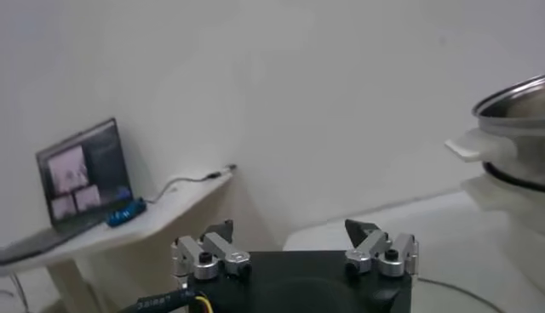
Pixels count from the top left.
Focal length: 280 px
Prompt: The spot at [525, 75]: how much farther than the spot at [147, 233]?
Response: Around 3.4 inches, I think.

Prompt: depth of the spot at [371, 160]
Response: 26.7 inches, roughly.

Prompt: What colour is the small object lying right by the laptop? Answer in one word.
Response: Blue

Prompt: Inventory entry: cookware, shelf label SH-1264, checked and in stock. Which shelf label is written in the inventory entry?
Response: The shelf label is SH-1264.

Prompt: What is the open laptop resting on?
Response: A table against the wall

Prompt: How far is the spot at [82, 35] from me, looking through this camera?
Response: Estimated at 32.4 inches.

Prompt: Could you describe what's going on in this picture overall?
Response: A robot gripper with two metal-and-black fingers reaches in from the bottom, facing a plain pale wall. An open laptop with images on its screen sits on a table to the left, with a small blue object and a cable nearby. On the right, part of a pale pot-like container with a handle can be seen near a white surface.

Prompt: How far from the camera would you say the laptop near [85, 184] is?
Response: 33.7 inches or so.

